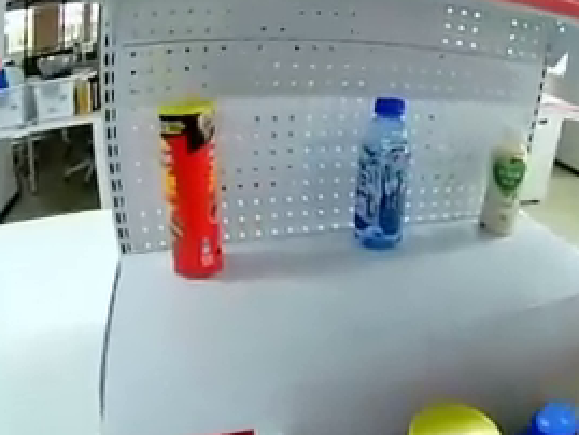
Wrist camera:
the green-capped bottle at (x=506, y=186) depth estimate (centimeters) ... 63.7
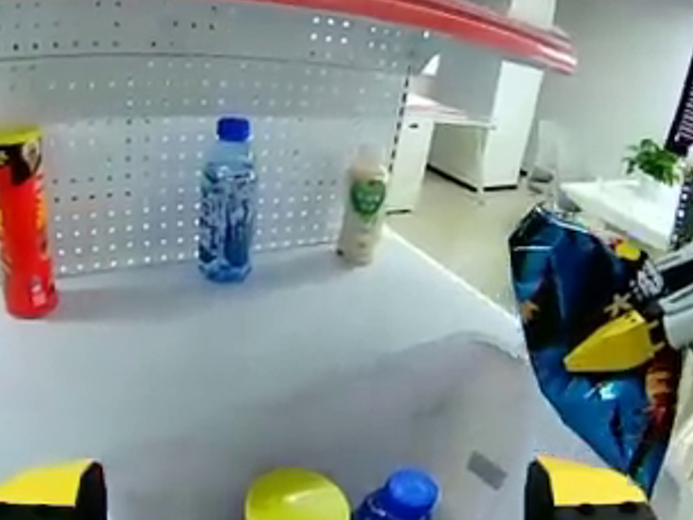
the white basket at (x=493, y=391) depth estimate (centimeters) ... 47.3
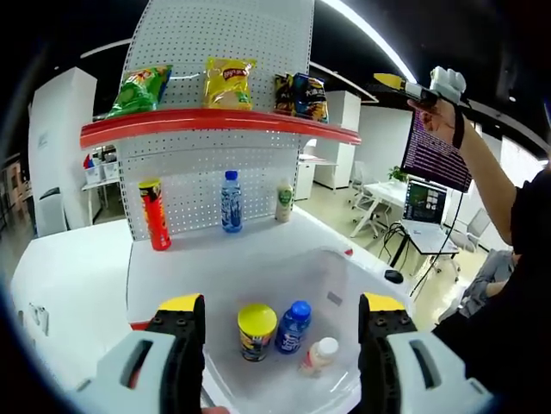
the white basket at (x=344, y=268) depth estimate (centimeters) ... 43.6
